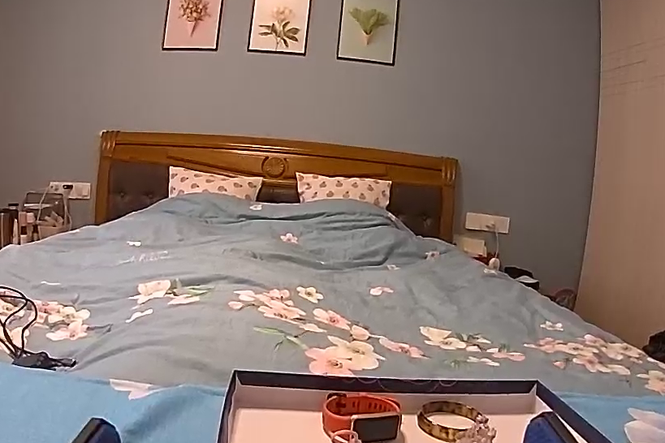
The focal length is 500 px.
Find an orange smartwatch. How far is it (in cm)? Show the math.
Pixel: (372, 416)
Opposite edges: (322, 418), (401, 418)
Span in the image = 401 - 322 = 79 px
Actual span: about 6.3 cm
Distance = focal length * actual span / span in the image = 500 * 6.3 / 79 = 39.9 cm
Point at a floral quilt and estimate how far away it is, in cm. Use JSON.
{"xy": [205, 303], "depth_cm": 82.7}
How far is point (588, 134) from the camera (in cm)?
247.4
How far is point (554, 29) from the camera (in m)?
2.344
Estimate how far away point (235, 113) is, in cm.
236.9
